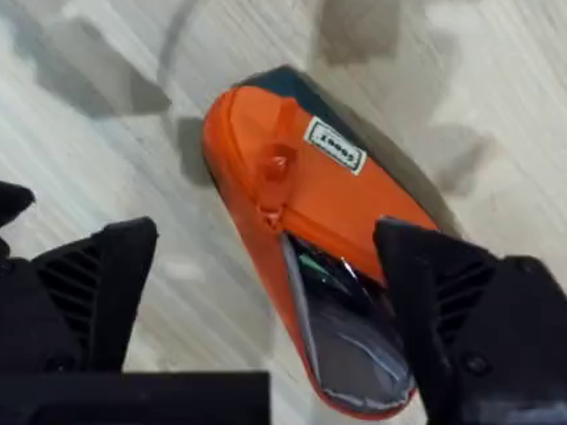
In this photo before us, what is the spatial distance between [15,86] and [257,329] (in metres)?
0.25

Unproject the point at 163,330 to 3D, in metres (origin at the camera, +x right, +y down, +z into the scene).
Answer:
(-0.099, 0.098, 0.397)

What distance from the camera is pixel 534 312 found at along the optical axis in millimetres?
126

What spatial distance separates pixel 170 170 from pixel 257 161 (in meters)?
0.12

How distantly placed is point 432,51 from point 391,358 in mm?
197

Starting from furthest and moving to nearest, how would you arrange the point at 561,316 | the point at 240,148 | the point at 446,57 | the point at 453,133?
the point at 453,133 > the point at 446,57 > the point at 240,148 > the point at 561,316

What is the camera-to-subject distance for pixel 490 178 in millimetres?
314

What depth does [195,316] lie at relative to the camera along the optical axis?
0.39 m

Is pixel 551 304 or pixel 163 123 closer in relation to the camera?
pixel 551 304

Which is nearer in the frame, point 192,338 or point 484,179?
point 484,179

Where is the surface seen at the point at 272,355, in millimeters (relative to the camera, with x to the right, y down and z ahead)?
(-9, 118, 400)

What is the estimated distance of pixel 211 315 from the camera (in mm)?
386

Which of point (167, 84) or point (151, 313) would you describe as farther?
point (151, 313)

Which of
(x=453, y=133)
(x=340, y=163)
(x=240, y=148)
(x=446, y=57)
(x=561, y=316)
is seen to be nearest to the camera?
(x=561, y=316)

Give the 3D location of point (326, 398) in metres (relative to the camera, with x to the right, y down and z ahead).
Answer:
(0.024, 0.106, 0.279)

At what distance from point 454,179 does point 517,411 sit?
0.754 feet

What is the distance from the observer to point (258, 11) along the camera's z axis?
278mm

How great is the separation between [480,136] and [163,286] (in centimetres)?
25.1

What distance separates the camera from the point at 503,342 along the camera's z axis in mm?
118

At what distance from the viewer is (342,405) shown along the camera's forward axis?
0.29m

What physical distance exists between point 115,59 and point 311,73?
4.88 inches

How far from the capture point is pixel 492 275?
13.9 centimetres

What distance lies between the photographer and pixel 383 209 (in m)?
0.26
